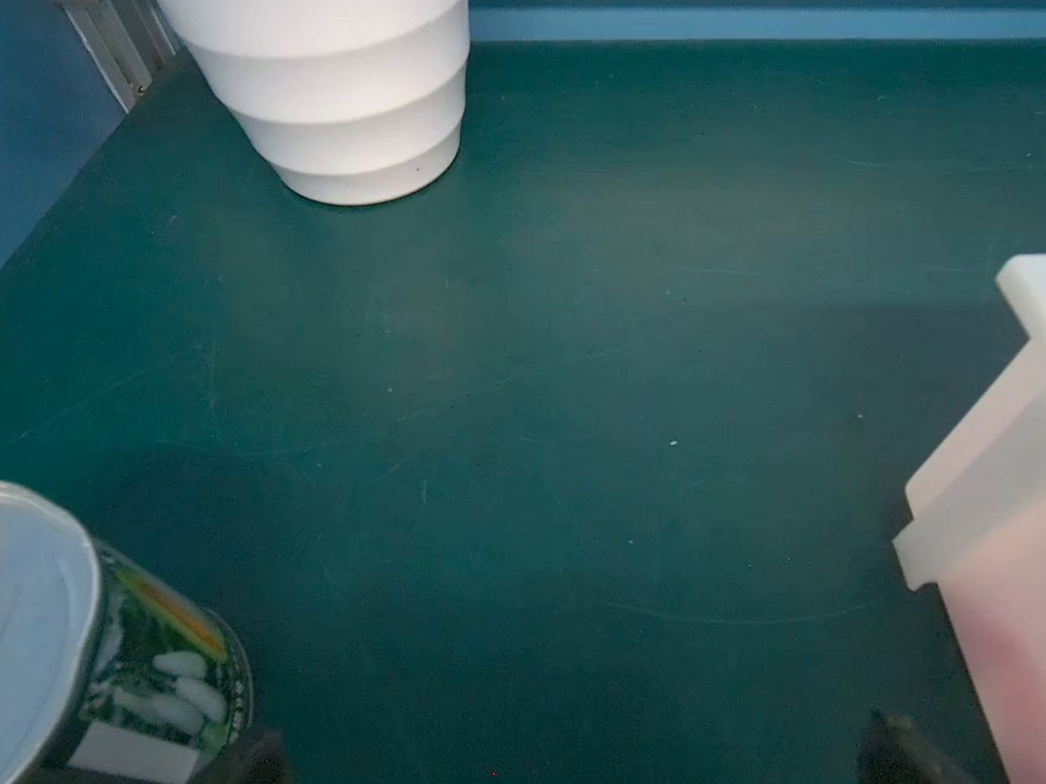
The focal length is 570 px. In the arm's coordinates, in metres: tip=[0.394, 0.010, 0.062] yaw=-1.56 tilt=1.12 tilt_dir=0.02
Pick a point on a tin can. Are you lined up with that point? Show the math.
Tin can: at (1, 689)
Where the gripper would land if lowered straight down: (567, 777)
Offset right in the picture ≈ -0.093 m
Offset up in the picture ≈ 0.006 m
Picture right, in the arm's axes = (cos(yaw), sin(yaw)) = (cos(-1.56), sin(-1.56)) = (0.011, -1.000)
Picture up, in the arm's axes = (-sin(yaw), cos(yaw)) = (1.000, 0.011)
Move = offset right × picture right + offset up × picture up = -0.093 × (0.011, -1.000) + 0.006 × (1.000, 0.011) = (0.005, 0.093) m
Target = tip + move = (0.394, 0.010) + (0.005, 0.093) = (0.399, 0.103) m
Length of the move = √(0.005² + 0.093²) = 0.093 m
Lined up (within 0.02 m)? 0.093 ≥ 0.02, so no
